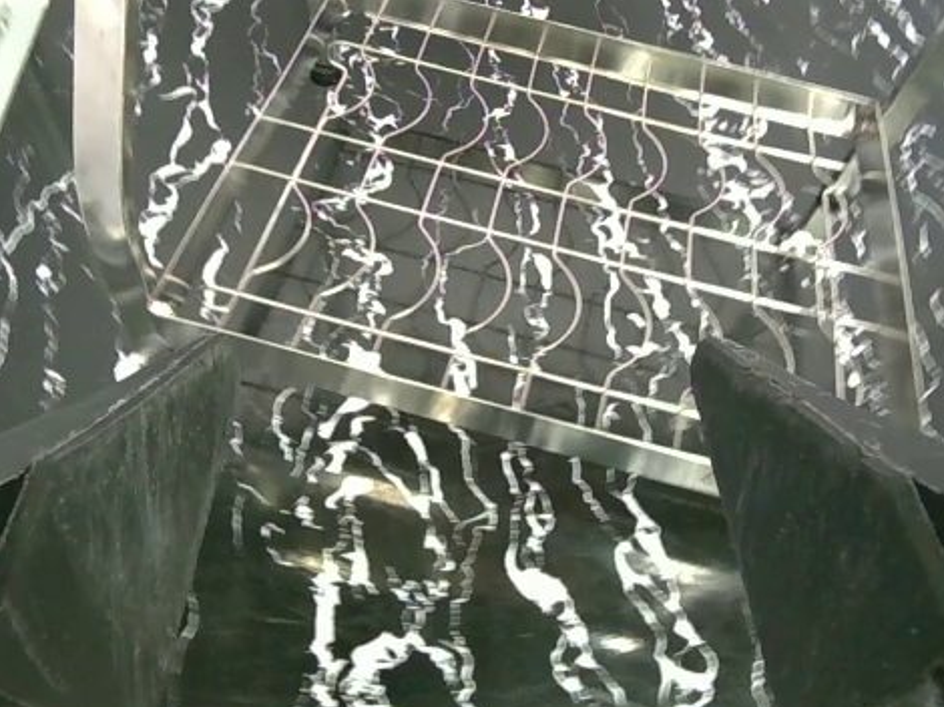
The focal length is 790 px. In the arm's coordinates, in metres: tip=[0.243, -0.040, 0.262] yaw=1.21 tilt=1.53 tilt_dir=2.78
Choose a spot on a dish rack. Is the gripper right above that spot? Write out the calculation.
Dish rack: at (485, 217)
Where the gripper would land: (407, 652)
Error right in the picture ≈ 0.032 m
Error up in the picture ≈ 0.258 m
Picture right, in the arm's axes = (cos(yaw), sin(yaw)) = (cos(1.21), sin(1.21)) = (0.353, 0.936)
Picture up, in the arm's axes = (-sin(yaw), cos(yaw)) = (-0.936, 0.353)
Move = error right × picture right + error up × picture up = 0.032 × (0.353, 0.936) + 0.258 × (-0.936, 0.353) = (-0.230, 0.121) m
Target = tip + move = (0.243, -0.040) + (-0.230, 0.121) = (0.013, 0.081) m
Length of the move = √((-0.230)² + 0.121²) = 0.260 m
Lined up (within 0.02 m)? 0.260 ≥ 0.02, so no
